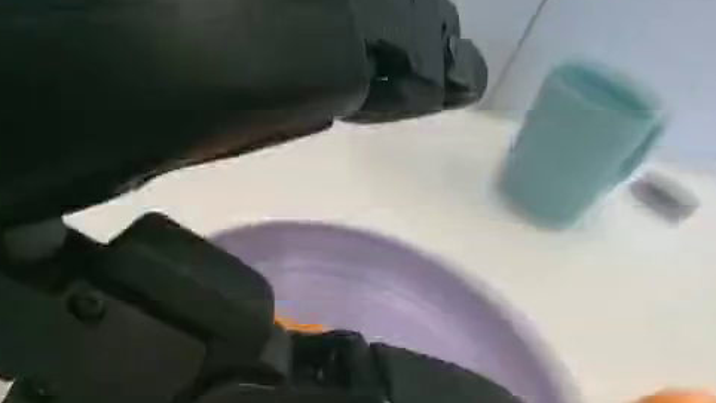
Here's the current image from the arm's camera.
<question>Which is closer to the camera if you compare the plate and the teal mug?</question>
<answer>The plate.</answer>
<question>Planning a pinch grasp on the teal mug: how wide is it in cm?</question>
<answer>10.6 cm.</answer>
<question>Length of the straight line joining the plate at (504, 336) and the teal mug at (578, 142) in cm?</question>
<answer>14.8 cm.</answer>
